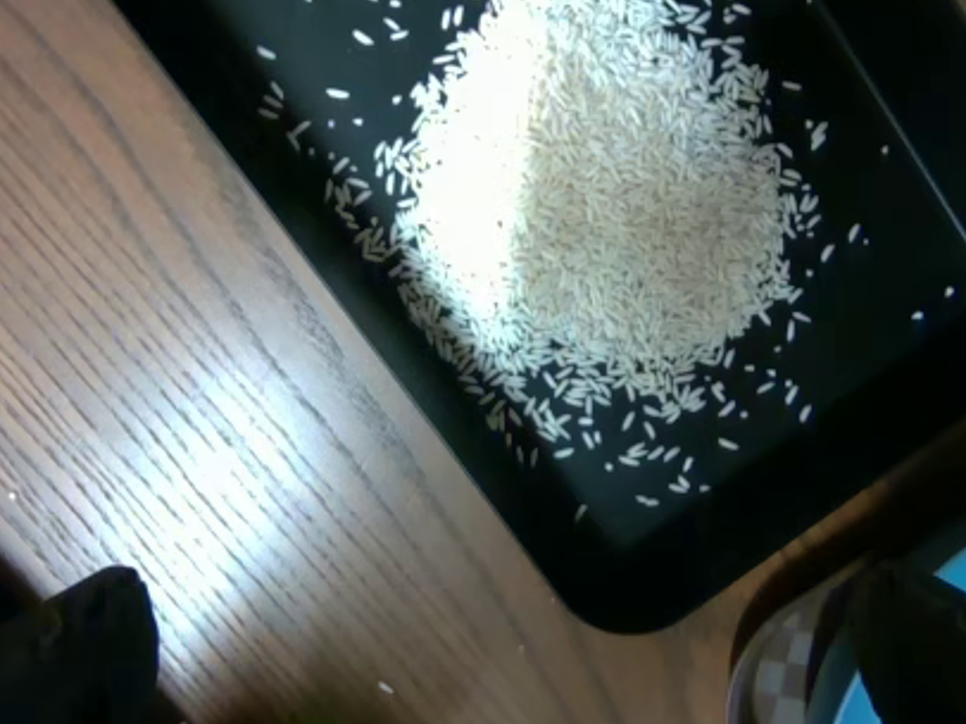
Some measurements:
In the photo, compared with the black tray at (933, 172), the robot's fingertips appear lower.
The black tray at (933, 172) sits 23.3 centimetres from the gripper's fingertips.
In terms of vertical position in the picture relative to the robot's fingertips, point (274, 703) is further down.
